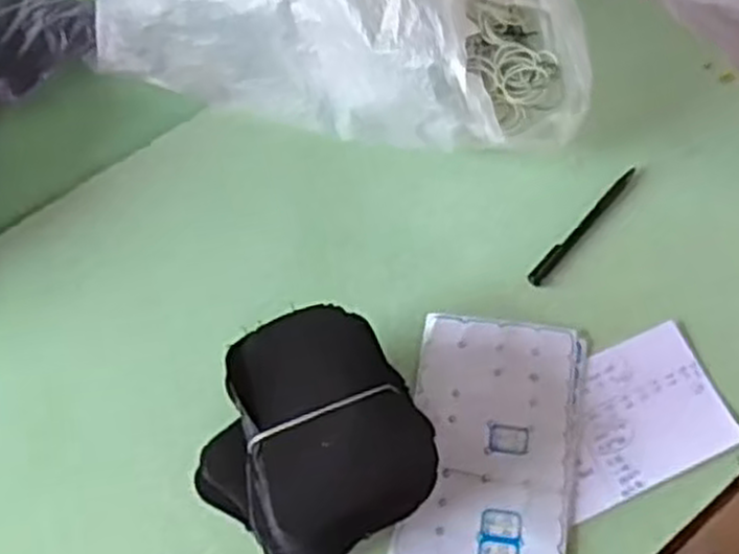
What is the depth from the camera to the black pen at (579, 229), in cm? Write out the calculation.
Edge pixels: (634, 166), (531, 283)
Real span across the view ~ 13.4 cm
Span in pixels = sqrt((634 - 531)**2 + (283 - 166)**2) = 156 px
Focal length ~ 820 px
Depth = focal length * real span / span in pixels = 820 * 13.4 / 156 = 70.4 cm
